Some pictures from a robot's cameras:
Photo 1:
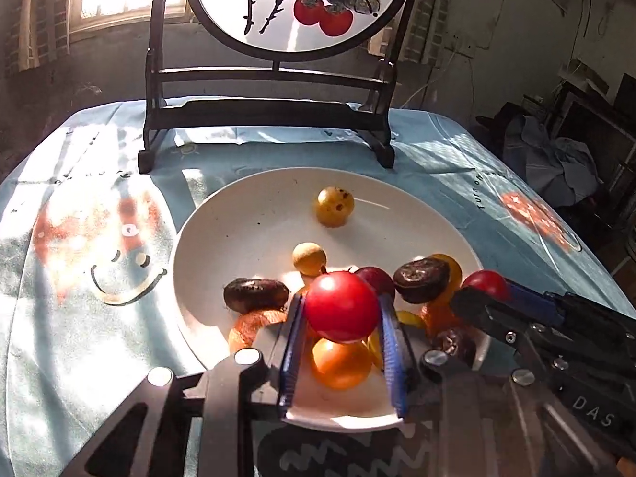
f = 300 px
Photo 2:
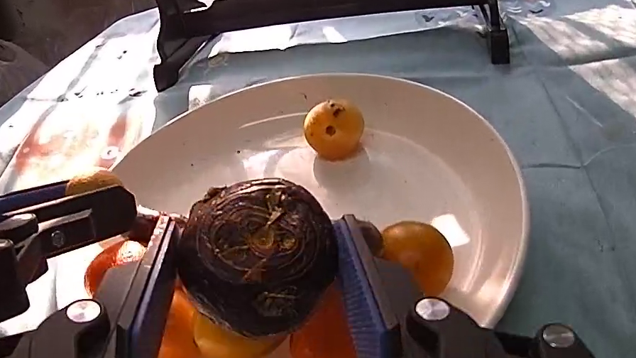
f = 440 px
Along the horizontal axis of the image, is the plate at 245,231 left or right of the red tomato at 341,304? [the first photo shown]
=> left
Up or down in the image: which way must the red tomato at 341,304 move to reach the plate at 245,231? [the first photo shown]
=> up
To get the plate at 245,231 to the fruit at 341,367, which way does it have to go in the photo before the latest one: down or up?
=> down
